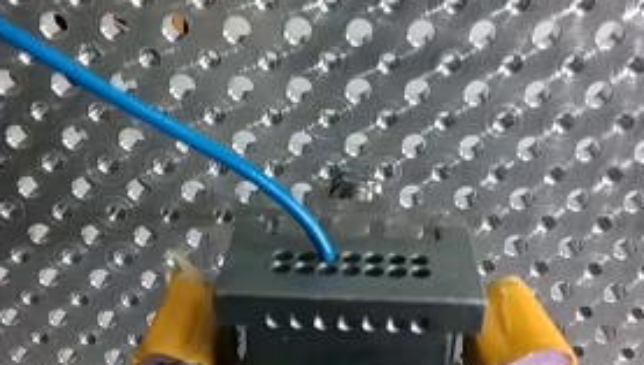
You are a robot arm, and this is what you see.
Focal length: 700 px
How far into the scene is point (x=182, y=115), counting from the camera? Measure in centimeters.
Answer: 23
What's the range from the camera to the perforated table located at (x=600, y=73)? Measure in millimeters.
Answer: 221
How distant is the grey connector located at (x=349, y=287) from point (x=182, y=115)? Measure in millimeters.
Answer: 144
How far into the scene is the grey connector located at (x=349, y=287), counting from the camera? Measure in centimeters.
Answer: 10
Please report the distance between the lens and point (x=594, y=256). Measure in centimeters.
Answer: 25
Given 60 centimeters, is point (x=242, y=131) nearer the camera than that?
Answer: Yes
